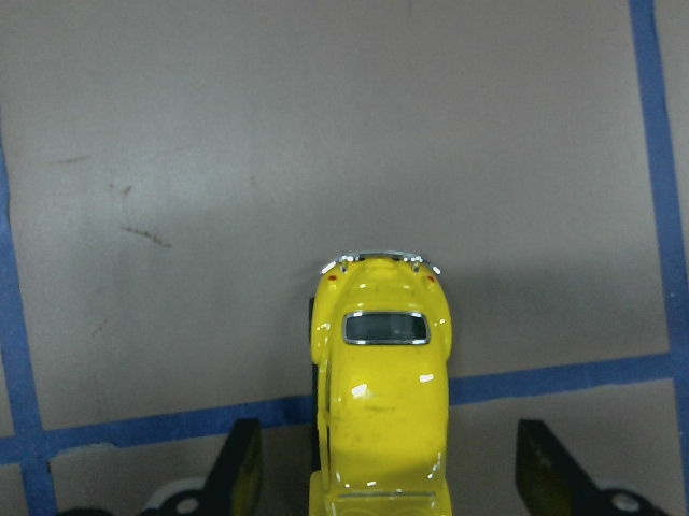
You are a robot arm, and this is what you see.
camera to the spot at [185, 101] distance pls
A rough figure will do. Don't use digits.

Eighteen centimetres.

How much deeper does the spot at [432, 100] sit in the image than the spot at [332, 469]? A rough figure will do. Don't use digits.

Three centimetres.

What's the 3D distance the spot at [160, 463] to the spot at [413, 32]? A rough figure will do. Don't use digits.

Eighteen centimetres.

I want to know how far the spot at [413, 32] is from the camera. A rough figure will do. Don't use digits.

Eighteen centimetres.

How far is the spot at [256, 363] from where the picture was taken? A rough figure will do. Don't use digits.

Eighteen centimetres.

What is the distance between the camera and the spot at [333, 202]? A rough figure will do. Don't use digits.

Eighteen centimetres.

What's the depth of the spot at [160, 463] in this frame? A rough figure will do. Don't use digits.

Eighteen centimetres.

